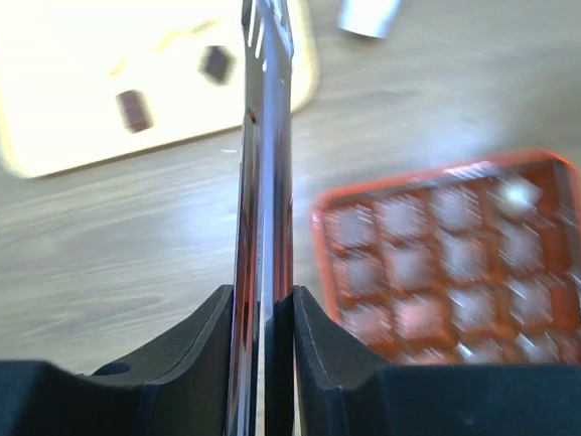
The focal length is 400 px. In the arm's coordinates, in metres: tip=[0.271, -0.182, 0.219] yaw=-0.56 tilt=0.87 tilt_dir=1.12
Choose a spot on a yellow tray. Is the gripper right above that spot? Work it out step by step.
Yellow tray: pixel (56, 59)
Where the gripper would land: (262, 296)
Offset right in the picture ≈ -0.238 m
Offset up in the picture ≈ 0.198 m
Picture right, in the arm's axes = (cos(yaw), sin(yaw)) = (cos(-0.56), sin(-0.56)) = (0.847, -0.531)
Picture up, in the arm's axes = (-sin(yaw), cos(yaw)) = (0.531, 0.847)
Move = offset right × picture right + offset up × picture up = -0.238 × (0.847, -0.531) + 0.198 × (0.531, 0.847) = (-0.096, 0.294) m
New position = tip + move = (0.271, -0.182) + (-0.096, 0.294) = (0.175, 0.112) m
Distance to move = √((-0.096)² + 0.294²) = 0.309 m
Lined up (within 0.02 m)? 0.309 ≥ 0.02, so no
